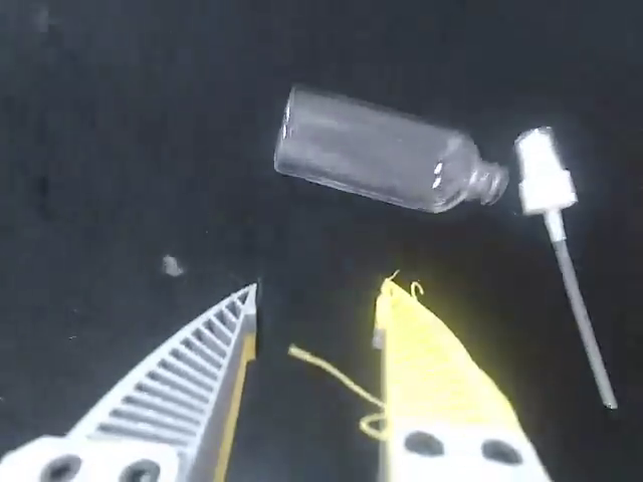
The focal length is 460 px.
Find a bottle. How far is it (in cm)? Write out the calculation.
Pixel: (340, 143)
Edges: (281, 127), (504, 186)
Apparent span = sqrt((504 - 281)^2 + (186 - 127)^2) = 231 px
Real span: about 11.0 cm
Distance = focal length * real span / apparent span = 460 * 11.0 / 231 = 21.9 cm
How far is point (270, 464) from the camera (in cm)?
22.0
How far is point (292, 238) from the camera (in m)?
0.235
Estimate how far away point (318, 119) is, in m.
0.207
